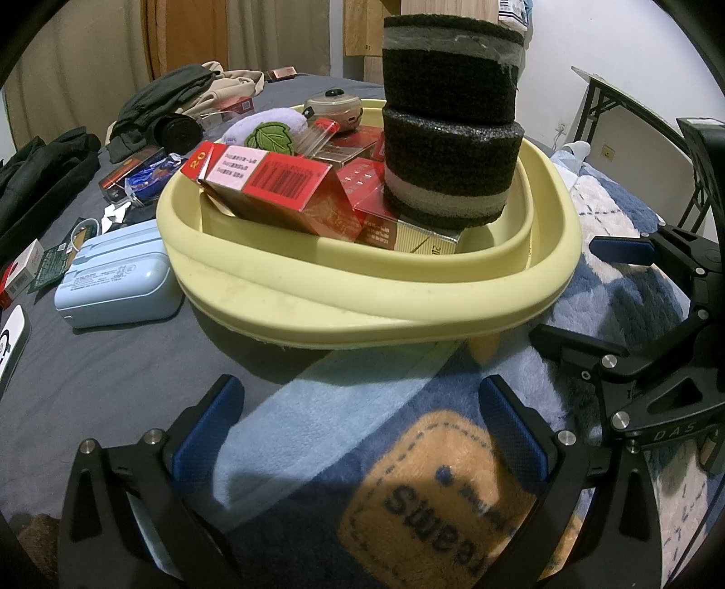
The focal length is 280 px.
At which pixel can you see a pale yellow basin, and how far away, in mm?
(372, 298), 80 mm

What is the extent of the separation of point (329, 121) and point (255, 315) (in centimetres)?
16.0

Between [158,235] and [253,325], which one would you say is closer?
[253,325]

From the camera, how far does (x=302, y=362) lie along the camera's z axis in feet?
0.399

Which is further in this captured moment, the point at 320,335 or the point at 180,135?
the point at 180,135

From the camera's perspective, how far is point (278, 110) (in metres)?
0.151

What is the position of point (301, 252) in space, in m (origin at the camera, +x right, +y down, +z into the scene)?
(-0.023, -0.019, 0.110)

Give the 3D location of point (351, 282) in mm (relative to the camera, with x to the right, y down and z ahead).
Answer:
(-2, -5, 82)

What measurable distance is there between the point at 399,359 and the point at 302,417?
46mm

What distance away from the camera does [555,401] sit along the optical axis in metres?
0.098

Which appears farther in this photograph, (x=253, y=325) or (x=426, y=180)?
(x=426, y=180)

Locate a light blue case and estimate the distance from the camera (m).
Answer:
[118,285], 0.107 m

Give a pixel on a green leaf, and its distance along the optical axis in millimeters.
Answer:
(268, 132), 142 millimeters

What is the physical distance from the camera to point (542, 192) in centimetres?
14.6

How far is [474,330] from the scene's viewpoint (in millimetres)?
83

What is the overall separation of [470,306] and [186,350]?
0.434ft

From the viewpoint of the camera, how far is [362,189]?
142 mm

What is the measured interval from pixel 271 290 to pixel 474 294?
0.063 m

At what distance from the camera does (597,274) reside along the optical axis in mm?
145

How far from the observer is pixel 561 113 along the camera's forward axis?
1168 mm
